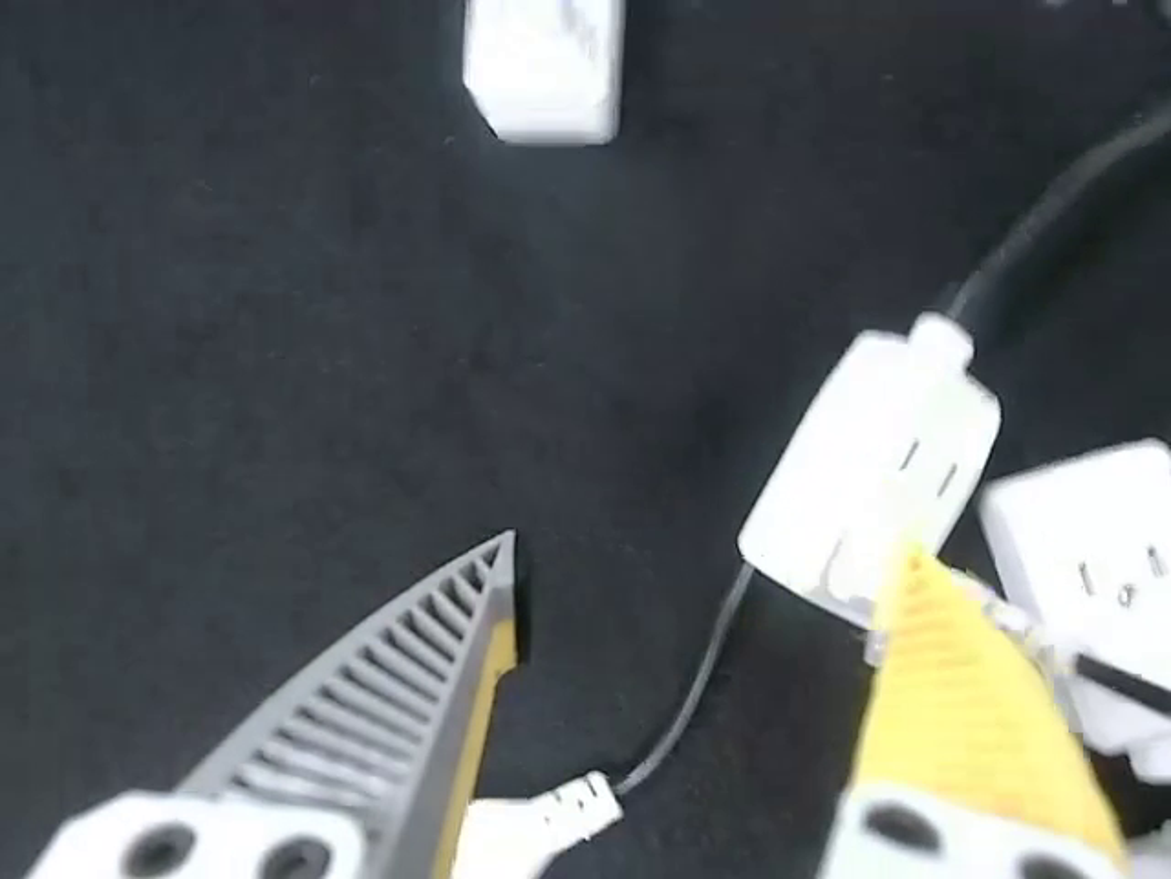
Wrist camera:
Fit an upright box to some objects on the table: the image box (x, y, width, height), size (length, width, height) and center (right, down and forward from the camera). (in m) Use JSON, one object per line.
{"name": "white plug", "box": [739, 313, 262, 313], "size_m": [0.058, 0.033, 0.024], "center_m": [0.058, 0.006, 0.169]}

